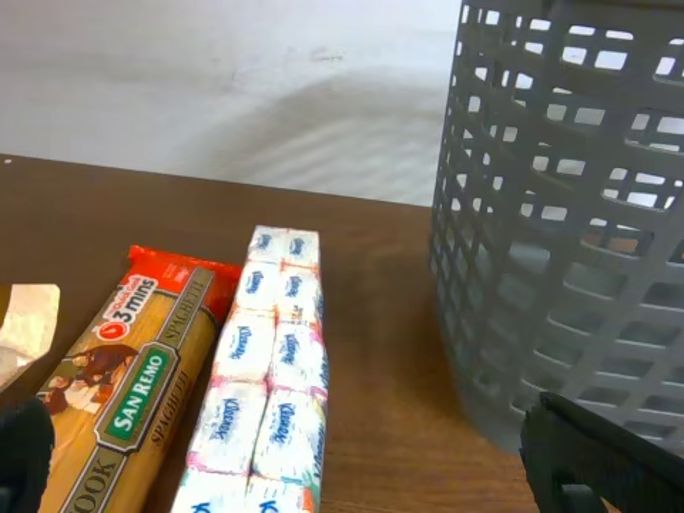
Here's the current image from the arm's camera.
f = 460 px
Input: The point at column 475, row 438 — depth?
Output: The camera is 31 cm from the point at column 475, row 438.
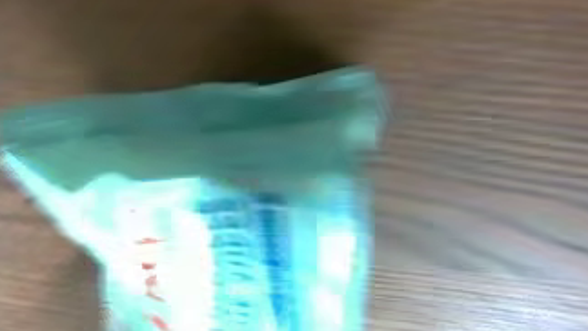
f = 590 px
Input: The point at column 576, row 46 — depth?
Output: The camera is 15 cm from the point at column 576, row 46.
